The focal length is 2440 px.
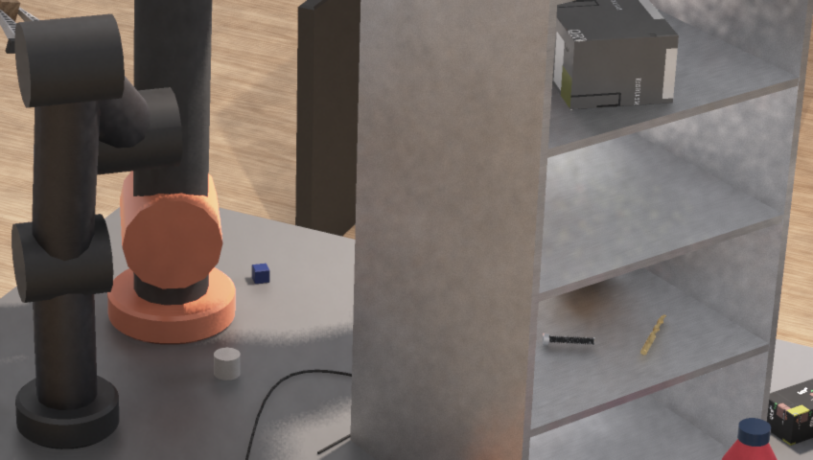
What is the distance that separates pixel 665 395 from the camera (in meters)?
2.538

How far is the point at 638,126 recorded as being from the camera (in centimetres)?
215.3

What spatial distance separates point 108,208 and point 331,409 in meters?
2.050

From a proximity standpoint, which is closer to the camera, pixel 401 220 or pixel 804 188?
pixel 401 220

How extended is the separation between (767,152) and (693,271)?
0.185 meters

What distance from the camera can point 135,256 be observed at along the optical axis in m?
2.600

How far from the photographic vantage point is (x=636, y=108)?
2179 mm

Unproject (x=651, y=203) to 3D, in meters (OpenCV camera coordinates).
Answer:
(0.234, -0.025, 2.330)

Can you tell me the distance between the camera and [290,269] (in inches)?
110.56

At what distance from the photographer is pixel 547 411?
88.75 inches

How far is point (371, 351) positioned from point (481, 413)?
17.9cm

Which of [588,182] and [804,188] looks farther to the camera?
[804,188]

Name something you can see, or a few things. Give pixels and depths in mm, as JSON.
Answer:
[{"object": "cylinder", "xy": [226, 363], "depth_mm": 2572}, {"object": "block", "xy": [261, 273], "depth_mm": 2769}]

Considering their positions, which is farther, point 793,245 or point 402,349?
point 793,245

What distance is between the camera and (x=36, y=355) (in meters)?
2.439

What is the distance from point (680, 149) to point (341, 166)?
198.1 cm

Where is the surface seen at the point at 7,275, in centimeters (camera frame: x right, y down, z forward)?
(-69.8, 8.0, 426.9)

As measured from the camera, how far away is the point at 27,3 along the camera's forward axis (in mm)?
5410
